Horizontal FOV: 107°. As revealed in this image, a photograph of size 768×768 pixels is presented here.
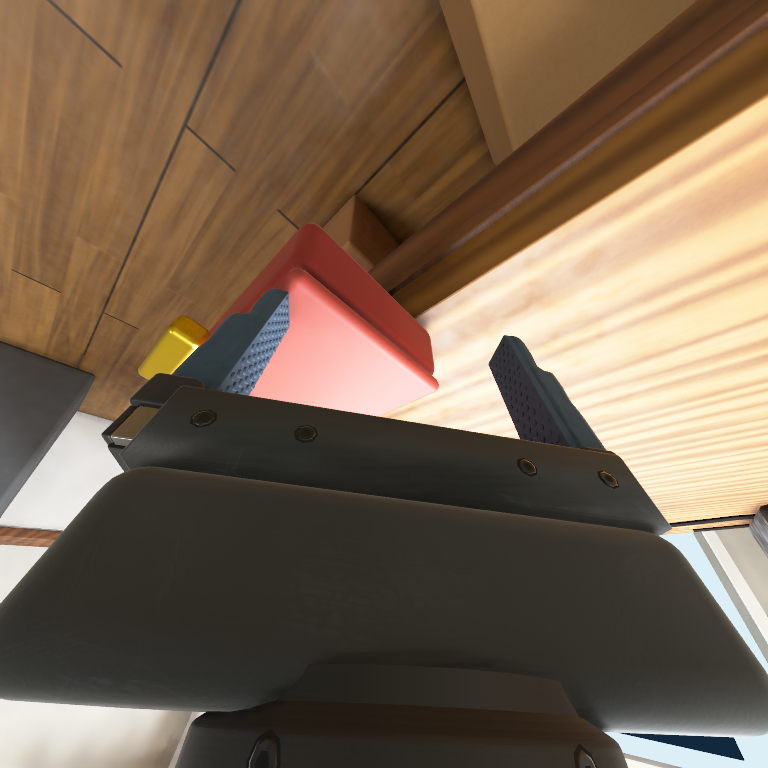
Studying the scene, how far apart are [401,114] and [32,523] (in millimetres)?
2520

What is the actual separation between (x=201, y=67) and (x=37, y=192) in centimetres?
65.3

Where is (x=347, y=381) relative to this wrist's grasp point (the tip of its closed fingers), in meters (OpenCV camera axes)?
(-0.032, 0.027, 0.049)

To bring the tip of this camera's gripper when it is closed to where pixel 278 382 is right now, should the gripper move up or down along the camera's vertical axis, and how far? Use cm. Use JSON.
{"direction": "down", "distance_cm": 2.7}

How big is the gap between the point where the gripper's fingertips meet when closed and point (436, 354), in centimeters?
12.7

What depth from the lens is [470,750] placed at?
0.026 m

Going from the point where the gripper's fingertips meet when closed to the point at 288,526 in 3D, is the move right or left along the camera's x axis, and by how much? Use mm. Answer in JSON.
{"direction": "left", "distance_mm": 22}

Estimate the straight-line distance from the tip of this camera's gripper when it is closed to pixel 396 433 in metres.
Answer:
0.094

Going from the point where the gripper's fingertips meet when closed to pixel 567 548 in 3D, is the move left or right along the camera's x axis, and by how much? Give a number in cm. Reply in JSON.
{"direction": "right", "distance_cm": 2.7}

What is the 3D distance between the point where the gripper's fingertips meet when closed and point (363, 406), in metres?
0.092

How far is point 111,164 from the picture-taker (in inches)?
30.53

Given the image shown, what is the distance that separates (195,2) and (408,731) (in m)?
1.025

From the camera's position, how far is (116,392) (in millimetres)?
1670

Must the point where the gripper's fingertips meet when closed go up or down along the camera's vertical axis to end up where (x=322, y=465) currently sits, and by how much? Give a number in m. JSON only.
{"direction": "down", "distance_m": 0.044}

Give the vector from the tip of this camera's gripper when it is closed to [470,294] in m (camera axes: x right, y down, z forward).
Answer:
(0.059, -0.039, 0.064)

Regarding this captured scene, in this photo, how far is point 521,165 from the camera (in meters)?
0.261

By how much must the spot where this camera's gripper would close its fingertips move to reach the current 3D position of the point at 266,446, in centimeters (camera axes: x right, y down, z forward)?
(-3.0, 4.1, -9.4)

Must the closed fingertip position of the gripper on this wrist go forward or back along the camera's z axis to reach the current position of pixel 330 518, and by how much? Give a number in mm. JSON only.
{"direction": "back", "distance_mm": 103}

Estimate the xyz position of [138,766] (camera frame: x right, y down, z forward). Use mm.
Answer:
(-1573, 2451, 1819)

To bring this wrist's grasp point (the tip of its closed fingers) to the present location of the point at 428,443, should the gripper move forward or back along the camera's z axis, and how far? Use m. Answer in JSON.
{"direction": "back", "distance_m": 0.085}
